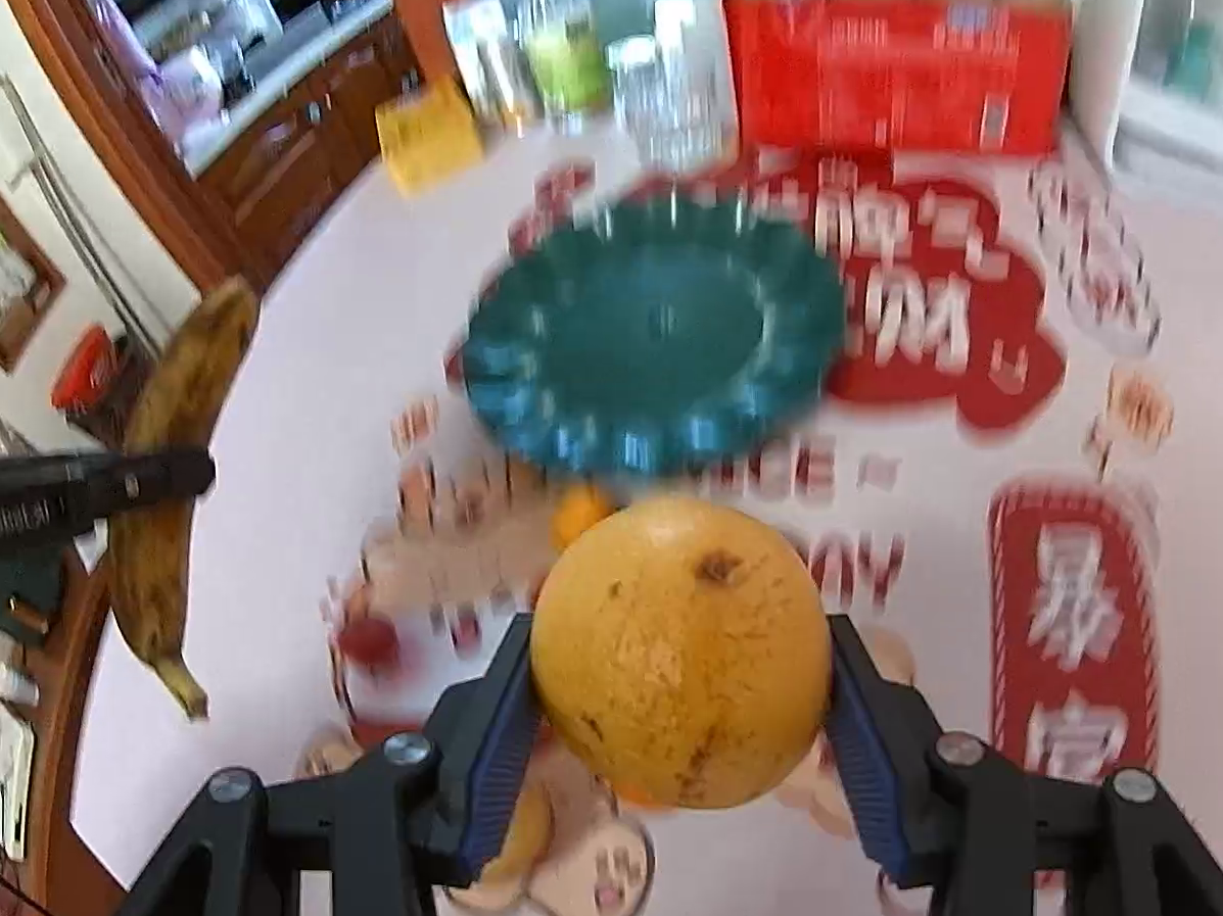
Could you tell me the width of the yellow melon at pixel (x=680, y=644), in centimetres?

about 5.0 cm

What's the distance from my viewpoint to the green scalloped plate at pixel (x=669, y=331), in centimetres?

about 38.5 cm

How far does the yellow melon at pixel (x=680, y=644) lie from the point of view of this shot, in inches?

about 3.5 in

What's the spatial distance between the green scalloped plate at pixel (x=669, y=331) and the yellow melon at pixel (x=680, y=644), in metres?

about 0.317 m

